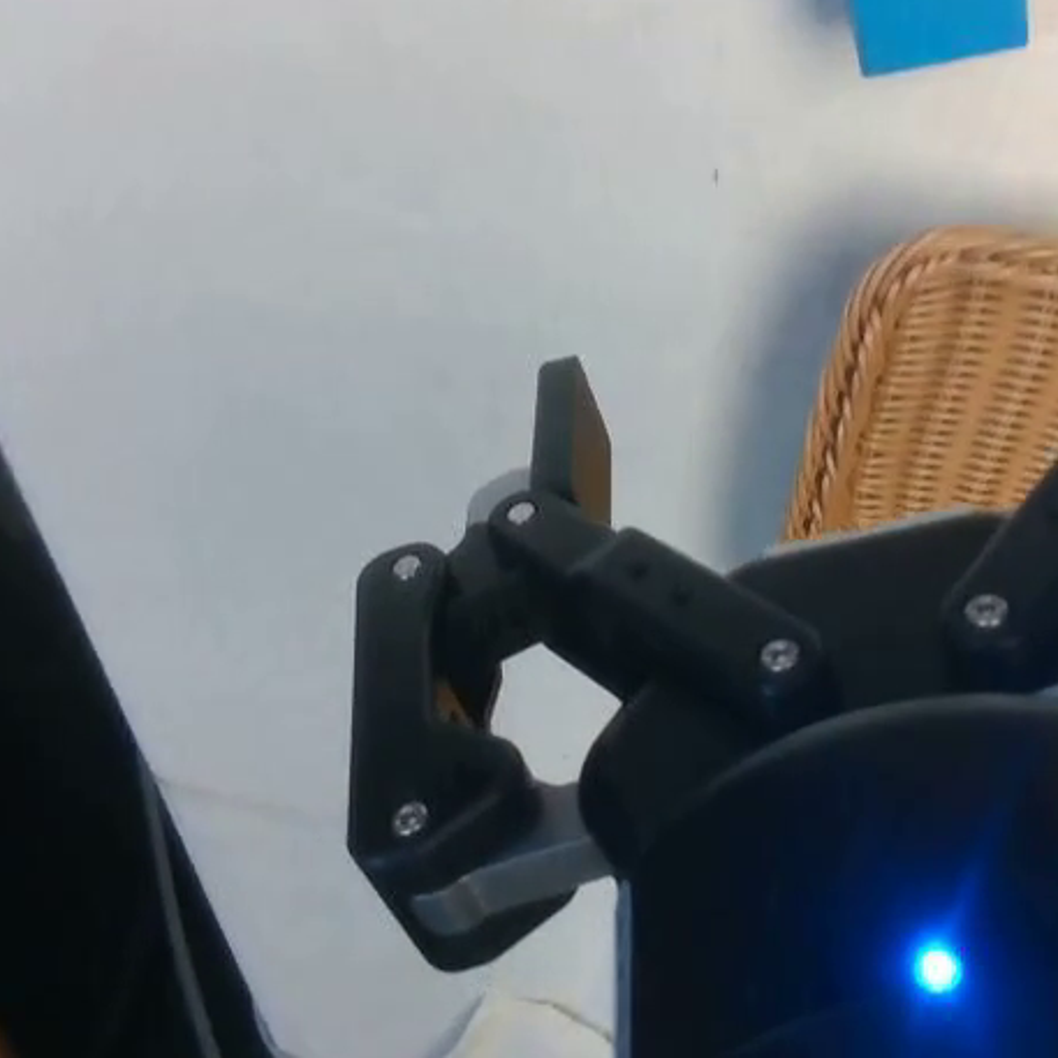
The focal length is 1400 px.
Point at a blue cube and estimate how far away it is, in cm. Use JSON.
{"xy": [934, 3], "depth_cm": 39.5}
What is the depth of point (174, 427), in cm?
56.3
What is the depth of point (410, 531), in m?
0.59
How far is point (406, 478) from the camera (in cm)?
57.6
